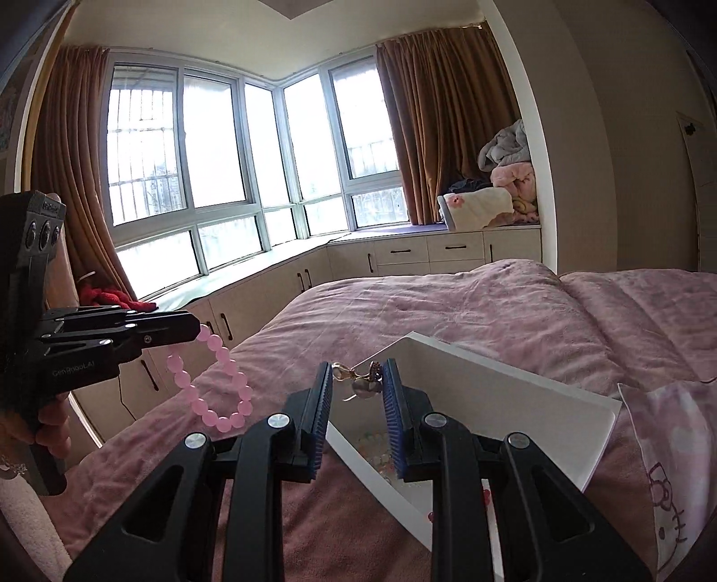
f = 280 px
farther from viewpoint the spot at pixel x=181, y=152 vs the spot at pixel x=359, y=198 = spot at pixel x=359, y=198
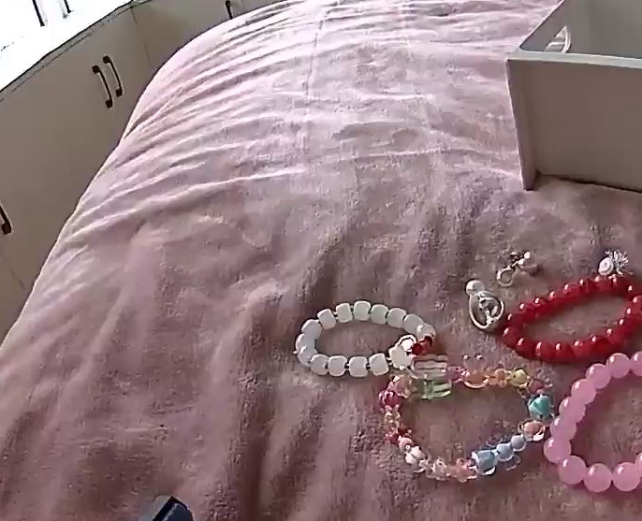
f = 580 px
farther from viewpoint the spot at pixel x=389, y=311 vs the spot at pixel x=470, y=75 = spot at pixel x=470, y=75
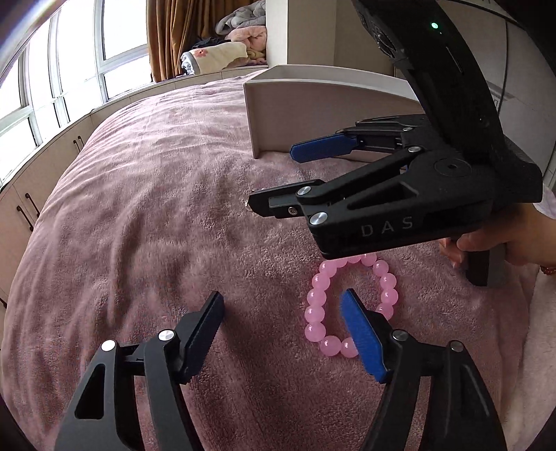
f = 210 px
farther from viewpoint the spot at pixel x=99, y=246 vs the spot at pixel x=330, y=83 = spot at pixel x=330, y=83
